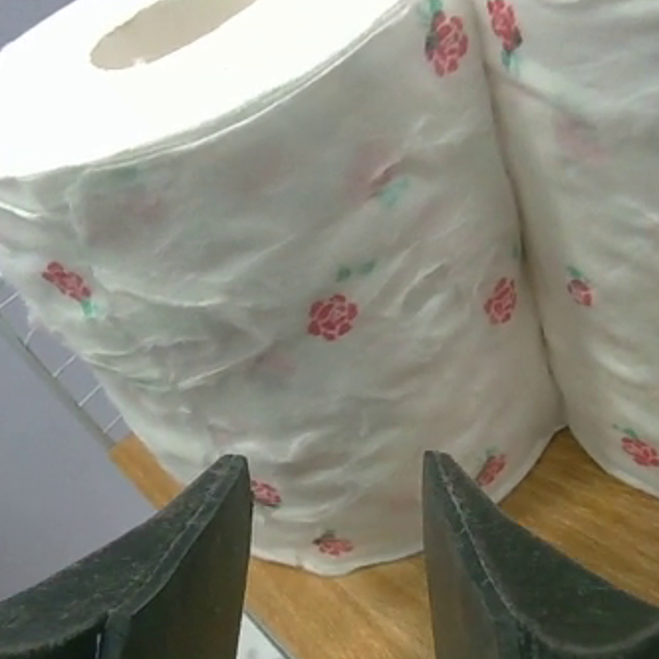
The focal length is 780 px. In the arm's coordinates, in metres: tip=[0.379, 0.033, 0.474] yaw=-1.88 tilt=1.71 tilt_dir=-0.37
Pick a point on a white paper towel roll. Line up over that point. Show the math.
White paper towel roll: pixel (229, 173)
Spot straight below the gripper: (409, 593)
Gap right in the image ~ 0.010 m, ignoring height (the point only appears left of the landing spot because of the viewpoint)
Gap up in the image ~ 0.006 m
Image right, in the arm's axes = (cos(yaw), sin(yaw)) = (cos(-1.88), sin(-1.88)) = (-0.304, -0.953)
Image up, in the arm's axes = (-sin(yaw), cos(yaw)) = (0.953, -0.304)
Move = gap right * image right + gap up * image up = 0.010 * (-0.304, -0.953) + 0.006 * (0.953, -0.304) = (0.003, -0.011) m
Goal = tip + move = (0.379, 0.033) + (0.003, -0.011) = (0.382, 0.022) m
Length of the move = sqrt(0.003**2 + (-0.011)**2) = 0.011 m
Lined up before the move (within 0.02 m)? 0.011 < 0.02, so yes
